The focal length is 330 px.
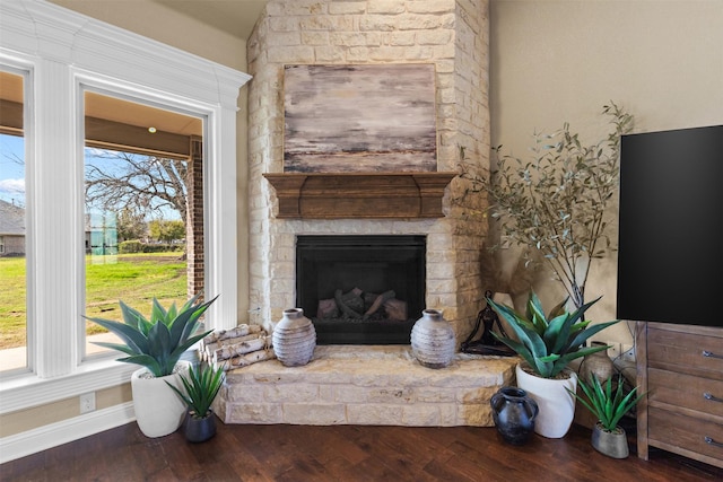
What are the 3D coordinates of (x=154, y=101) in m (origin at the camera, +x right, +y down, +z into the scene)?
(-1.45, -0.98, 2.29)

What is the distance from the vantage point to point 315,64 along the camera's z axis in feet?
7.68

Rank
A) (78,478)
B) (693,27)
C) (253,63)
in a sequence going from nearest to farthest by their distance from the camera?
1. (78,478)
2. (693,27)
3. (253,63)

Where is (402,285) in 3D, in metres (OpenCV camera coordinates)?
(0.32, 0.34, 2.52)

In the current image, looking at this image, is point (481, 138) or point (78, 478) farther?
point (481, 138)

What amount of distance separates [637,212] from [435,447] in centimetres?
158

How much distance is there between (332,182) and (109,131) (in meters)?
1.51

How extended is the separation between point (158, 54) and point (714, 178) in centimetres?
314

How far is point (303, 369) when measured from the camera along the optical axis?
2023 millimetres

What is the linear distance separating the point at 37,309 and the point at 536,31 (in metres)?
3.76

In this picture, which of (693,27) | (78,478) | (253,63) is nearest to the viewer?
(78,478)

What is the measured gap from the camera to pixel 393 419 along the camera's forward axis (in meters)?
1.97

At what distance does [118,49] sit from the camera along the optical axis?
79.7 inches

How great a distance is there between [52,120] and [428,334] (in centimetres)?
251

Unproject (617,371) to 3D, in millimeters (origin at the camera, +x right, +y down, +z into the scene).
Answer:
(1542, 790, 1972)

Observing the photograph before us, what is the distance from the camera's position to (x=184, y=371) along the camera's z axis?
2.04m

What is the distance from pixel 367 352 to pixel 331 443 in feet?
2.05

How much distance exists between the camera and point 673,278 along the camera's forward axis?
1.52 m

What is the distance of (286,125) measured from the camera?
2.33m

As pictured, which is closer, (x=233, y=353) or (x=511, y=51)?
(x=233, y=353)

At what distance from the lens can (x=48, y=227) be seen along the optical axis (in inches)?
72.4

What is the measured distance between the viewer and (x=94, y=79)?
201 cm
